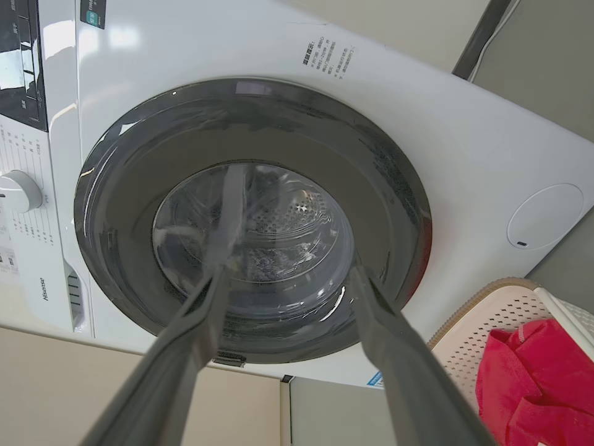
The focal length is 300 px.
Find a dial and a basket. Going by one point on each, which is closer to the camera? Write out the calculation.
Dial: pixel (20, 191), depth ≈ 36.7 cm
Basket: pixel (509, 310), depth ≈ 41.8 cm
Depths: 36.7 < 41.8
Closer to the camera: dial
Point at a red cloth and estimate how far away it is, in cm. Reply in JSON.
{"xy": [547, 384], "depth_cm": 37.4}
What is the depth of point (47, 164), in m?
0.37
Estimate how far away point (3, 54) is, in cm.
30.1
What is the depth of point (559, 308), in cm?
31.6
